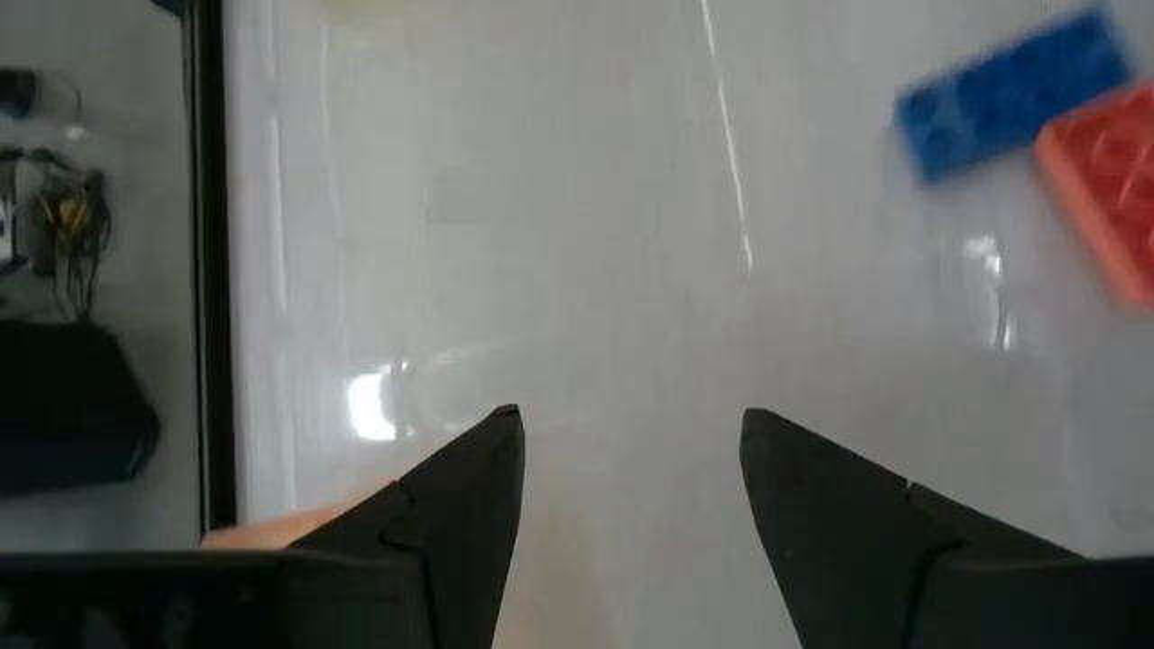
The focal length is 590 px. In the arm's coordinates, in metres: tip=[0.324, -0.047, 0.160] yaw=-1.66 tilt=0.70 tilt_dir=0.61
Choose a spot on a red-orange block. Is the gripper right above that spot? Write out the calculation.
Red-orange block: at (1102, 186)
Where the gripper would land: (784, 429)
Gap right in the picture ≈ 0.108 m
Gap up in the picture ≈ 0.077 m
Picture right, in the arm's axes = (cos(yaw), sin(yaw)) = (cos(-1.66), sin(-1.66)) = (-0.089, -0.996)
Picture up, in the arm's axes = (-sin(yaw), cos(yaw)) = (0.996, -0.089)
Move = gap right × picture right + gap up × picture up = 0.108 × (-0.089, -0.996) + 0.077 × (0.996, -0.089) = (0.067, -0.114) m
Target = tip + move = (0.324, -0.047) + (0.067, -0.114) = (0.391, -0.161) m
Length of the move = √(0.067² + (-0.114)²) = 0.132 m
Lined up (within 0.02 m)? 0.132 ≥ 0.02, so no
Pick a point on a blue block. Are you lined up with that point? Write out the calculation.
Blue block: at (1005, 94)
Where the gripper would land: (784, 429)
Gap right in the picture ≈ 0.085 m
Gap up in the picture ≈ 0.114 m
Picture right, in the arm's axes = (cos(yaw), sin(yaw)) = (cos(-1.66), sin(-1.66)) = (-0.089, -0.996)
Picture up, in the arm's axes = (-sin(yaw), cos(yaw)) = (0.996, -0.089)
Move = gap right × picture right + gap up × picture up = 0.085 × (-0.089, -0.996) + 0.114 × (0.996, -0.089) = (0.106, -0.095) m
Target = tip + move = (0.324, -0.047) + (0.106, -0.095) = (0.430, -0.142) m
Length of the move = √(0.106² + (-0.095)²) = 0.142 m
Lined up (within 0.02 m)? 0.142 ≥ 0.02, so no
